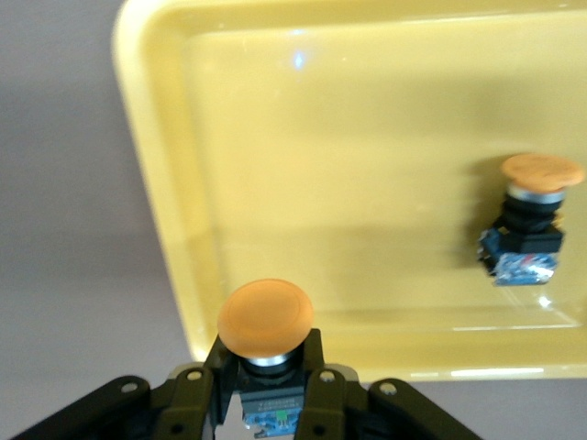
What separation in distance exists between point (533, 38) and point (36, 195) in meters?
0.32

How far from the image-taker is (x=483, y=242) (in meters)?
0.23

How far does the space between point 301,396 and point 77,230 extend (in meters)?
0.20

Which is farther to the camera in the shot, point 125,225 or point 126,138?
point 125,225

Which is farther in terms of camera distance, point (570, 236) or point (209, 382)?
point (570, 236)

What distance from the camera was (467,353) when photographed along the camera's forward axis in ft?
0.88

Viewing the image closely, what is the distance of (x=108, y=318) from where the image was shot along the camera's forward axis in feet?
0.94

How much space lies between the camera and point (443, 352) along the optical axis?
10.61 inches

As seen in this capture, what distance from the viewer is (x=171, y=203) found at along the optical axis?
20.4cm

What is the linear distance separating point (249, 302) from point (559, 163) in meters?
0.19

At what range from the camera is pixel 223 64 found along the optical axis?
0.642 feet

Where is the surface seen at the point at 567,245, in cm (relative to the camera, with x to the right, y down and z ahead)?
(18.8, 1.7, 24.4)

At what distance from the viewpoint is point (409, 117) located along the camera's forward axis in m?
0.21

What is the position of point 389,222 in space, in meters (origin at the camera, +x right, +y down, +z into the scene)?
(0.063, 0.001, 0.238)

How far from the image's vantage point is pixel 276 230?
243 mm

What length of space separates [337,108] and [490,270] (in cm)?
14.4

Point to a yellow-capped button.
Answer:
[265,319]

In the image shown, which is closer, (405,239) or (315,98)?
(315,98)
